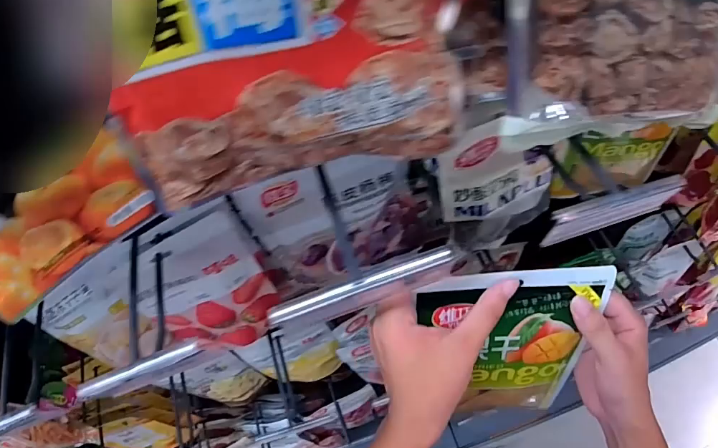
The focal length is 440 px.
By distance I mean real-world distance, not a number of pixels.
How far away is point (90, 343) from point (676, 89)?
60.4 cm

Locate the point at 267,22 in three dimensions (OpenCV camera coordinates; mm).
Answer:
(-33, -70, 138)

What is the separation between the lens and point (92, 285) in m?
0.42

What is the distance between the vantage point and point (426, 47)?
0.17 m

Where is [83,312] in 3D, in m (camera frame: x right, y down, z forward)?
(-0.312, 0.082, 0.417)

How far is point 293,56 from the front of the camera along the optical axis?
0.15 meters

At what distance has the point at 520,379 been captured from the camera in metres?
0.37

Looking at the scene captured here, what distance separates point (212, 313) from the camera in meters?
0.42

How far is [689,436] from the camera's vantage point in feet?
4.04

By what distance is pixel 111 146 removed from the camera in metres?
0.18

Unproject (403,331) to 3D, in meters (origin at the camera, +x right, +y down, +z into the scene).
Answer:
(0.031, 0.075, 0.302)

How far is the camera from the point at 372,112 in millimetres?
180

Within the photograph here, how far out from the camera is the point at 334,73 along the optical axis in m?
0.16
